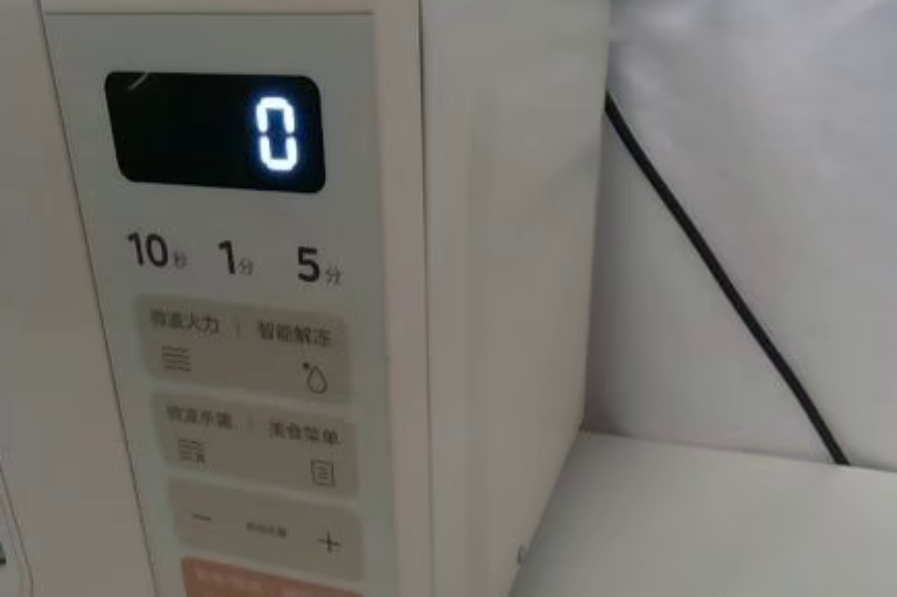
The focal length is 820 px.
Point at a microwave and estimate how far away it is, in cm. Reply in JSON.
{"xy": [201, 264], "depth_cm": 19.2}
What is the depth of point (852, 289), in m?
0.439
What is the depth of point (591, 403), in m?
0.523
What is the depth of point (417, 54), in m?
0.171
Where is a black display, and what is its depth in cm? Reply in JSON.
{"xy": [224, 131], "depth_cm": 17.6}
